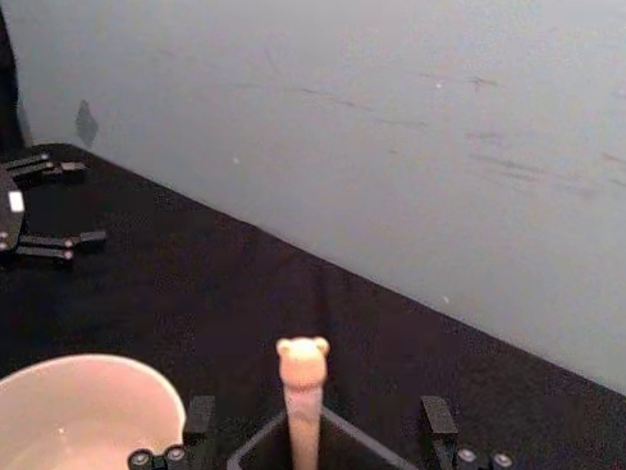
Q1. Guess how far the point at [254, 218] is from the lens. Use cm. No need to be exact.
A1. About 63 centimeters

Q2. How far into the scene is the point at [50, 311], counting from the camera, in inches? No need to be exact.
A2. About 18 inches

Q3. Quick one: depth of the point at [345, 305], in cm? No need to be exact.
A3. About 49 centimeters

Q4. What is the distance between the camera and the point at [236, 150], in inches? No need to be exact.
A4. About 24 inches

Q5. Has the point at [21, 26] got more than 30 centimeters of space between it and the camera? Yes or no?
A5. Yes

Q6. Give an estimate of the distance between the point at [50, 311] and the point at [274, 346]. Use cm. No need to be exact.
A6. About 22 centimeters

